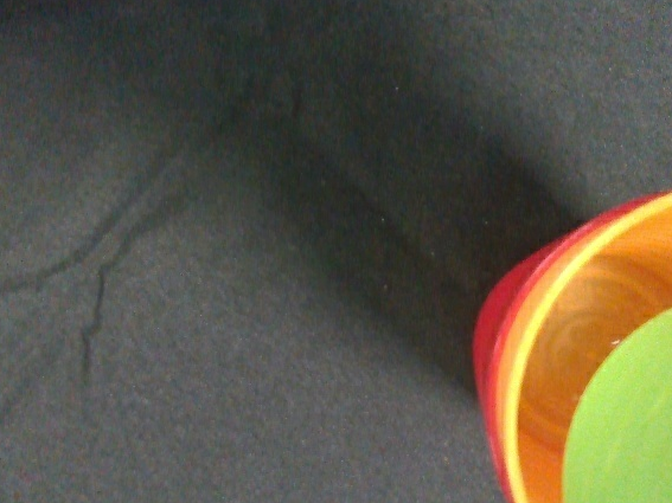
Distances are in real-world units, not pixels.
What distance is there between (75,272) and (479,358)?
12.0 centimetres

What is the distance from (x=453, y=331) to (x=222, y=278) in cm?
7.0

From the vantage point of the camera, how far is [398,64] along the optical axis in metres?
0.21

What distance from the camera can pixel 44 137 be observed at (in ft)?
0.71

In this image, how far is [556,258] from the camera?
0.12 m

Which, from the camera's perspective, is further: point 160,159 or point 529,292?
point 160,159

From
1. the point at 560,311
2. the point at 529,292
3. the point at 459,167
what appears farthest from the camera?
the point at 459,167

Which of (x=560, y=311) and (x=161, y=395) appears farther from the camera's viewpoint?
(x=161, y=395)

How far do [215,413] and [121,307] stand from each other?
4.2 centimetres

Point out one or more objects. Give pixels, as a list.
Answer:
- green cup (648,436)

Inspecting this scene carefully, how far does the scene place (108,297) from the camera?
0.707ft

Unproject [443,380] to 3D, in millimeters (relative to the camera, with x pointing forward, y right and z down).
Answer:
(211, 32, 38)

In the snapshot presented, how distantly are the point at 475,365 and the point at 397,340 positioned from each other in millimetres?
24

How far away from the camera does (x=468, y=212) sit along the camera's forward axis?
0.694 ft

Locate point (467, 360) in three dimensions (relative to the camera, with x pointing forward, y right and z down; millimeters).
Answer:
(211, 39, 32)

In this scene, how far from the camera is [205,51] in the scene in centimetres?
21.6

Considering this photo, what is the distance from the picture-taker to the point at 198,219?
215 mm

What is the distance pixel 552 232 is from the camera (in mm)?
211
